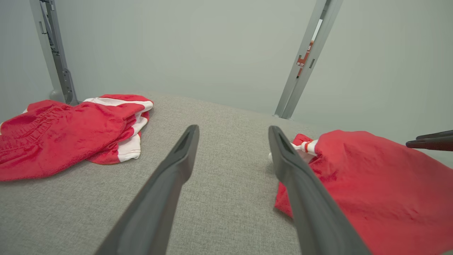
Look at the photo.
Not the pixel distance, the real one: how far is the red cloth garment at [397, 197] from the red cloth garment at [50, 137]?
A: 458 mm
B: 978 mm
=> A
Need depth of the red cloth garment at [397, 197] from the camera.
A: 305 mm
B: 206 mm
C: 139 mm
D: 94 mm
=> B
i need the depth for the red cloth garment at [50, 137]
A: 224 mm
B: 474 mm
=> A
